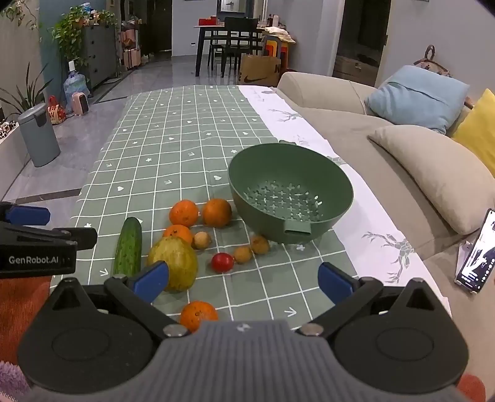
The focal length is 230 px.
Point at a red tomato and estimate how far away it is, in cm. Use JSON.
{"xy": [222, 261], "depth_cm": 29.4}
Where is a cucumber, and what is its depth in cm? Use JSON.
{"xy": [126, 263], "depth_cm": 26.2}
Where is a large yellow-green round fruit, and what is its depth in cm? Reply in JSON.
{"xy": [172, 250], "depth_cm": 25.4}
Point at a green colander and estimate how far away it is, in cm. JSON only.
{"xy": [289, 193], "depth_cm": 43.3}
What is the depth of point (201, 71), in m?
3.00
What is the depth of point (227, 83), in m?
2.48
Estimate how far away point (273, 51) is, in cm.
233.1
